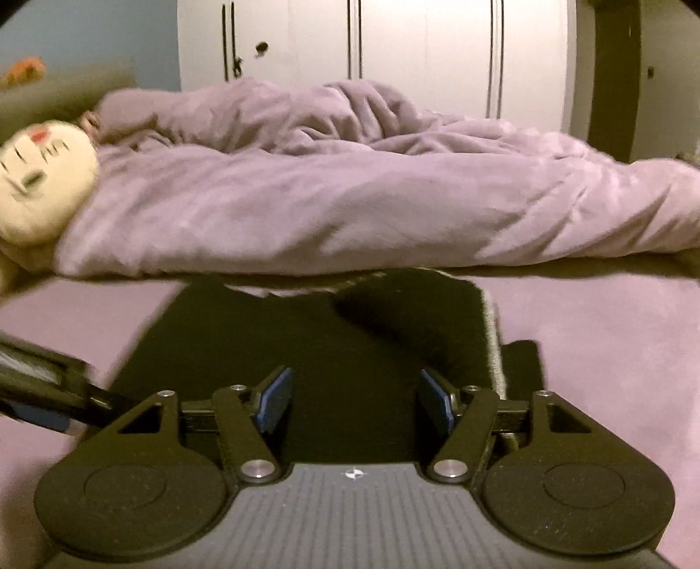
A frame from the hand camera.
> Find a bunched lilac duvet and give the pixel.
[350, 192]
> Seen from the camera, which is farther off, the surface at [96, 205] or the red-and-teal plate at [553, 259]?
Not visible.
